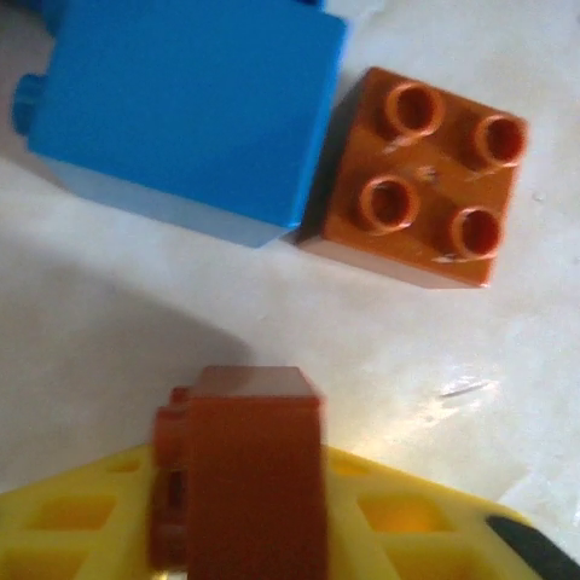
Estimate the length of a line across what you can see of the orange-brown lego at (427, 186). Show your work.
Physical size: about 3.0 cm
Edges: (342, 158), (506, 213)
Size in pixels = sqrt((506 - 342)^2 + (213 - 158)^2) = 173 px
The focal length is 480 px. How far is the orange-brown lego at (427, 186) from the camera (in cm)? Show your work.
Depth = focal length * physical size / size in pixels = 480 * 3.0 / 173 = 8.3 cm
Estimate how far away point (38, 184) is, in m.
0.093
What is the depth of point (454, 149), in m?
0.082
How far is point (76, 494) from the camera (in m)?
0.071
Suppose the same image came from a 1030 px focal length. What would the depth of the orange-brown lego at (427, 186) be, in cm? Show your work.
Depth = focal length * physical size / size in pixels = 1030 * 3.0 / 173 = 17.9 cm
